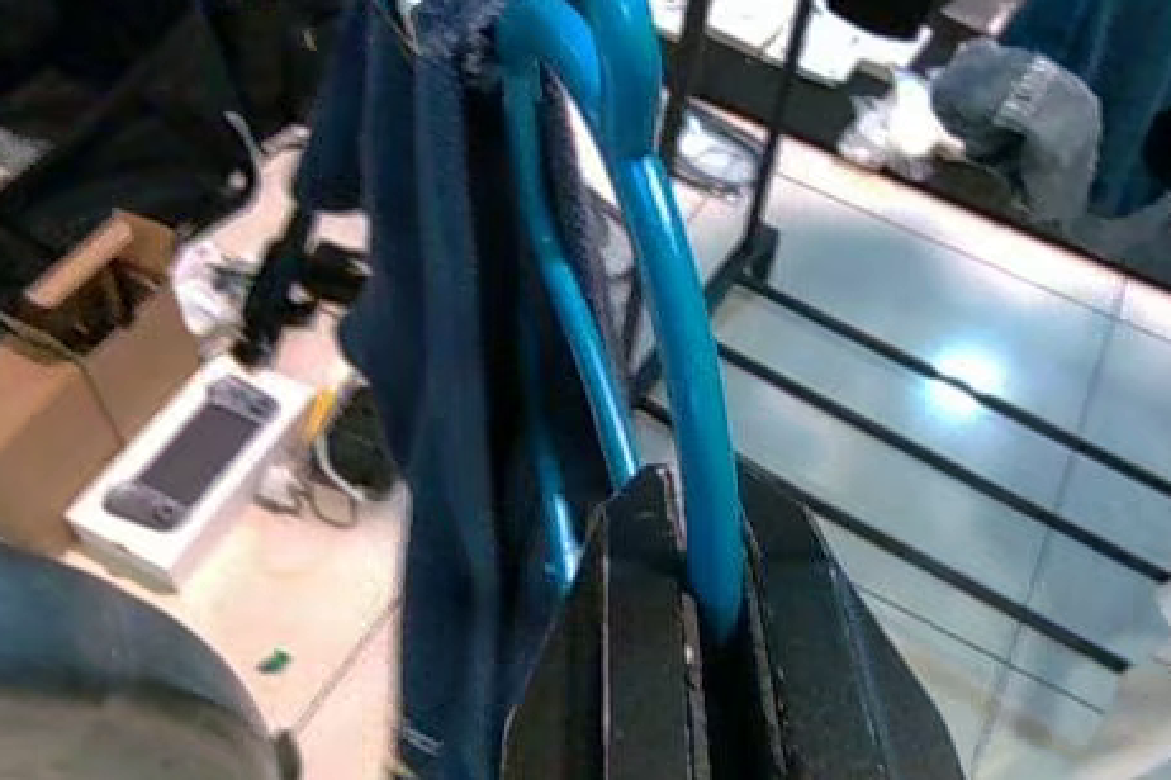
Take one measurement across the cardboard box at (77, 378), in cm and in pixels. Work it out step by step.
True size: about 14.9 cm
Edges: (0, 316), (140, 429)
Apparent size = sqrt((140 - 0)^2 + (429 - 316)^2) = 180 px
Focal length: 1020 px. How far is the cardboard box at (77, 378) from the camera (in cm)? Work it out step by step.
Distance from the camera = focal length * true size / apparent size = 1020 * 14.9 / 180 = 84.4 cm
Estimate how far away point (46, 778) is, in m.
0.413
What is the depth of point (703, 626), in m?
0.077
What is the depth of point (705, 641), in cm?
7.7
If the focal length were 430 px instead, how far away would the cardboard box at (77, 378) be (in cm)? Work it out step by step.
Distance from the camera = focal length * true size / apparent size = 430 * 14.9 / 180 = 35.6 cm
